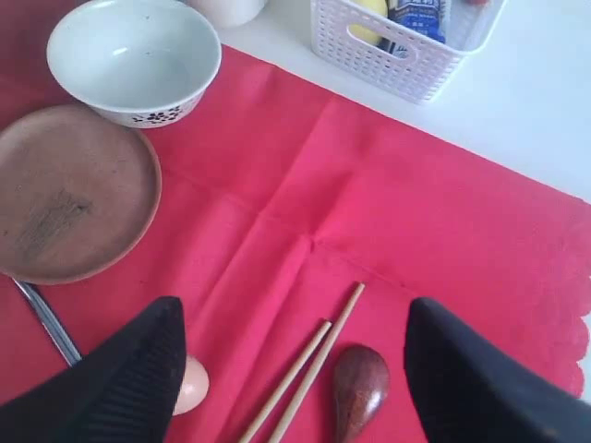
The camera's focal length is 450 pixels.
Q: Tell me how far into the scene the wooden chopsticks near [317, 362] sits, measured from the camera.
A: around 0.337 m
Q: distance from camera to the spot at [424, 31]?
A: around 0.383 m
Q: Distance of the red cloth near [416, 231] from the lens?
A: around 0.373 m
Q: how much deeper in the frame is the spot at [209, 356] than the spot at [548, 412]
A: around 0.270 m
